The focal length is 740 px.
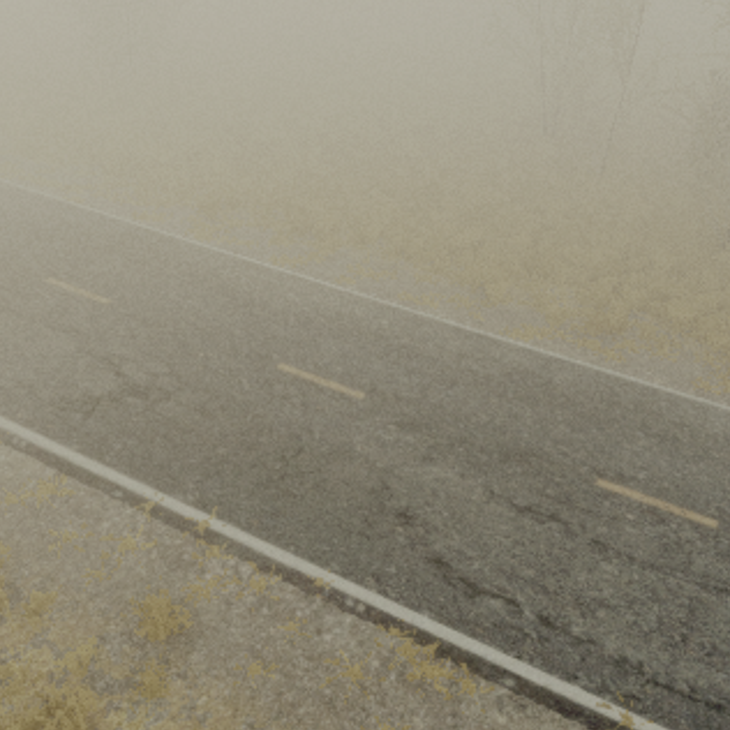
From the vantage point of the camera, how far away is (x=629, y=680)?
8595 millimetres

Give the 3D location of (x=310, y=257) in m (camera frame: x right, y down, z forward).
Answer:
(-1.31, -2.71, 18.18)

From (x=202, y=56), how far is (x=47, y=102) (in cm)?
1146

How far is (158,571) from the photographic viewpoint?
9.76 metres

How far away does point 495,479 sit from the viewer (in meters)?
11.3

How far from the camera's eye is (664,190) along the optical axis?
23.9 meters

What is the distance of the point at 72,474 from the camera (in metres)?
11.1

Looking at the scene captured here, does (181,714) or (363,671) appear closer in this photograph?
(181,714)

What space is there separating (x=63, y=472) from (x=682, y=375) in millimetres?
11530

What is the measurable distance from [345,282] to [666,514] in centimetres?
901

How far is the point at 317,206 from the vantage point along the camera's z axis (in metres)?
21.0

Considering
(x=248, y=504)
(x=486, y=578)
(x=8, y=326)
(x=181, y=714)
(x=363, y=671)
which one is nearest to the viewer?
(x=181, y=714)

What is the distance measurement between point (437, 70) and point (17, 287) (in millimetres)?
30727

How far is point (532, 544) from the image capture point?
1021 centimetres

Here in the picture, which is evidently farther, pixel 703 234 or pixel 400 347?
pixel 703 234

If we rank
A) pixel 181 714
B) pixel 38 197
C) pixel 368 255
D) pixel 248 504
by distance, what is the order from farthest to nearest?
1. pixel 38 197
2. pixel 368 255
3. pixel 248 504
4. pixel 181 714

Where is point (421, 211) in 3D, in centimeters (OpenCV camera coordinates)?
(167, -452, 2121)

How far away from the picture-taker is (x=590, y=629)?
359 inches

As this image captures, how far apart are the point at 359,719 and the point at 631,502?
206 inches

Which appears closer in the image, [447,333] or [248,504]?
[248,504]

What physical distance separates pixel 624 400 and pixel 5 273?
12.8m

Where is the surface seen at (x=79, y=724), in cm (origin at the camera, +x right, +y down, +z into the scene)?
(-286, 359, 775)
